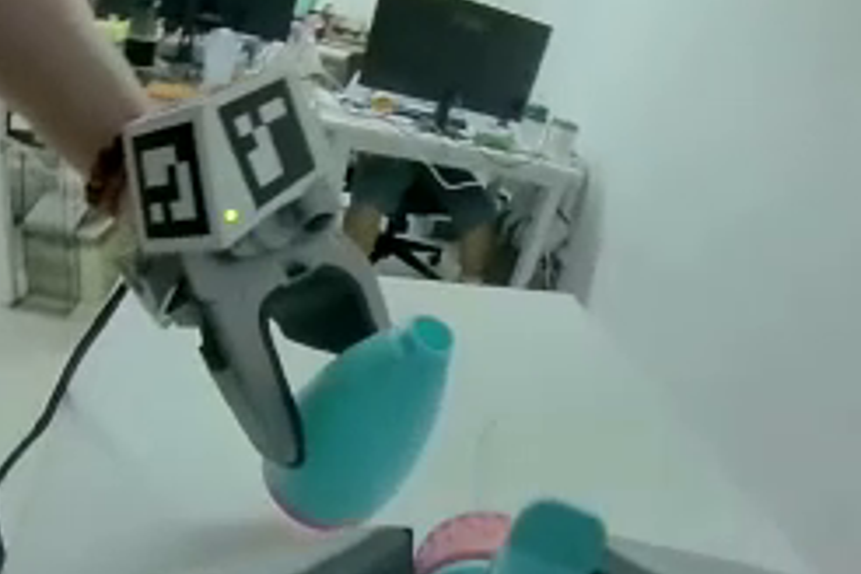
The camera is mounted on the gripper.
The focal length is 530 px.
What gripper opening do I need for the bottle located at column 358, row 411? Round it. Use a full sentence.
The width of the bottle located at column 358, row 411 is 7 cm.
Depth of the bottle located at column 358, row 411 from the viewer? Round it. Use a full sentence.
The distance between the lens and the bottle located at column 358, row 411 is 25 cm.
